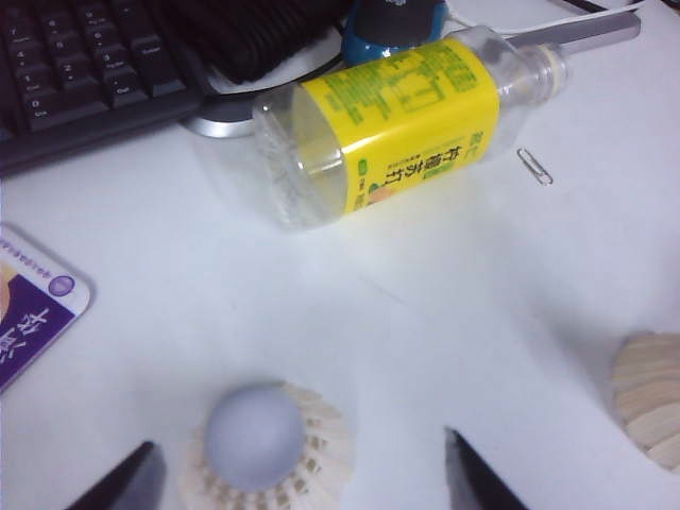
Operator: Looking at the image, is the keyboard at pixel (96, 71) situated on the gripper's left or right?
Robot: Left.
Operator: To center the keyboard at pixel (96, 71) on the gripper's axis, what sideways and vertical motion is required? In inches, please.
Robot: Left by 4.8 inches, then up by 1.6 inches.
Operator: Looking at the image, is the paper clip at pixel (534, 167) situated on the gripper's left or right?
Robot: Right.
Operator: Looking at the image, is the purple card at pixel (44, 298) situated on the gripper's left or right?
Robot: Left.
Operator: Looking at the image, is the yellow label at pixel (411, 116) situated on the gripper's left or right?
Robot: Right.
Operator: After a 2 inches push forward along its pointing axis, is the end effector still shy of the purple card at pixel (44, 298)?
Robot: Yes.
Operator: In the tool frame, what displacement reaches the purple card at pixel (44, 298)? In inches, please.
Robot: Left by 4.9 inches, then down by 1.5 inches, then forward by 4.3 inches.
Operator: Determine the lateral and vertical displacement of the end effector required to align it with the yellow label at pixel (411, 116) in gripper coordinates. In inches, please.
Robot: Right by 1.4 inches, then up by 1.2 inches.
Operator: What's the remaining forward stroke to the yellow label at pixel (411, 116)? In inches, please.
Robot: 6.0 inches.
